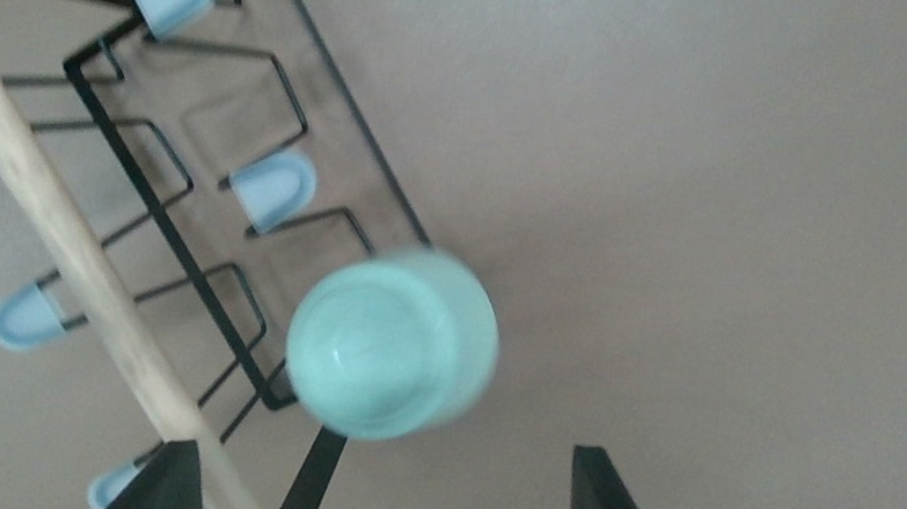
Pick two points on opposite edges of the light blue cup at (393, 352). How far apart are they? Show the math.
Real size ~ 6.4 cm
Edge pixels: (367, 261), (416, 430)
Apparent size = sqrt((416 - 367)**2 + (430 - 261)**2) = 176 px
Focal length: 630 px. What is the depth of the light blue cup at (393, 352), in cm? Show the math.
Depth = focal length * real size / apparent size = 630 * 6.4 / 176 = 22.9 cm
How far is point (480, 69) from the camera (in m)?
0.33
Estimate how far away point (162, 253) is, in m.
0.36
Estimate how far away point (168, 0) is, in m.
0.19
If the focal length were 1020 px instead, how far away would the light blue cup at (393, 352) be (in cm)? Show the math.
Depth = focal length * real size / apparent size = 1020 * 6.4 / 176 = 37.1 cm
